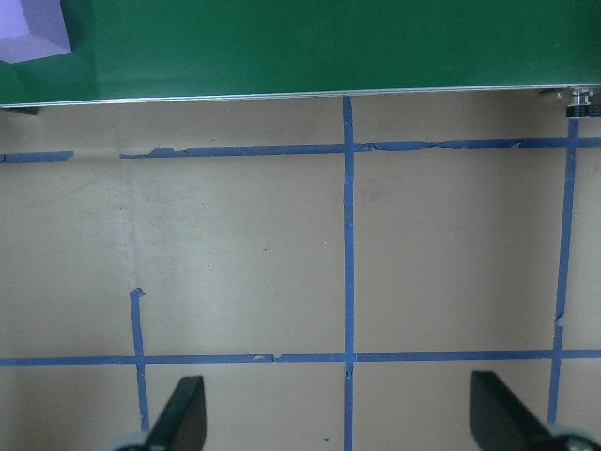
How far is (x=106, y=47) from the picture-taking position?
15.49 inches

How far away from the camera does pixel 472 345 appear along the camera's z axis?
0.504 m

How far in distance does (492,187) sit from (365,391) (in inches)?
10.86

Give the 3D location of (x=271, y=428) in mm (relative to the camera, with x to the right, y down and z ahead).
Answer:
(-39, 247, 525)

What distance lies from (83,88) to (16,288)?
262mm

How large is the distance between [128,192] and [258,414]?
30.3 cm

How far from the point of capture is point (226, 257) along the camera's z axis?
0.494 m

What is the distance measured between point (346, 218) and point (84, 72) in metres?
0.295

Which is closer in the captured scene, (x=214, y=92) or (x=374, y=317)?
(x=214, y=92)

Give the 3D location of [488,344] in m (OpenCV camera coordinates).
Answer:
(0.214, 0.138, 0.503)

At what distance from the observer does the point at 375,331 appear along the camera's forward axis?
504 mm

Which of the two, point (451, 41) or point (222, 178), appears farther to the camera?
point (222, 178)

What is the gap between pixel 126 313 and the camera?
0.507 m

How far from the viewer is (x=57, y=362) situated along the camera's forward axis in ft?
1.699

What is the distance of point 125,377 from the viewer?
519mm

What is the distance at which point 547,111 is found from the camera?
46.2 centimetres

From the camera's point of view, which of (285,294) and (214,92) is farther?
(285,294)

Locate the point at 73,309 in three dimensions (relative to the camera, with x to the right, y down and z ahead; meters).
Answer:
(-0.270, 0.099, 0.507)

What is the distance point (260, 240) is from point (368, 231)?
0.122 m

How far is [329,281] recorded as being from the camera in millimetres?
496

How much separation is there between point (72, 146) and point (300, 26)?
28.3 cm
